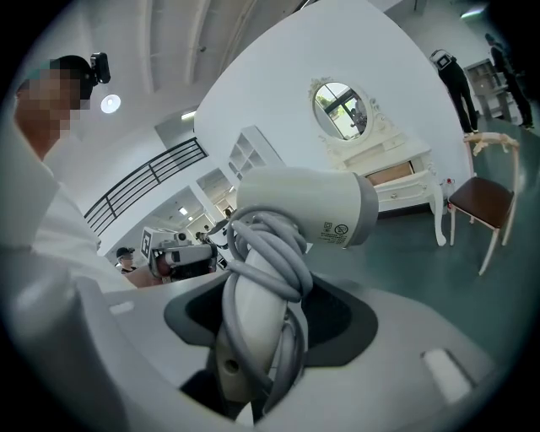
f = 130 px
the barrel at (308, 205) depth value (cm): 10.4
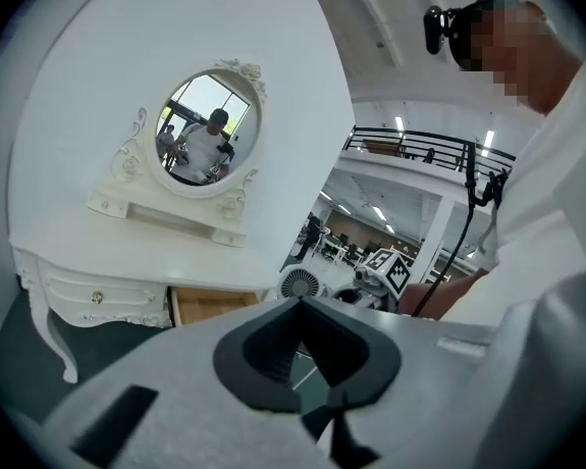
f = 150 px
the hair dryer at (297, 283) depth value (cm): 24.0
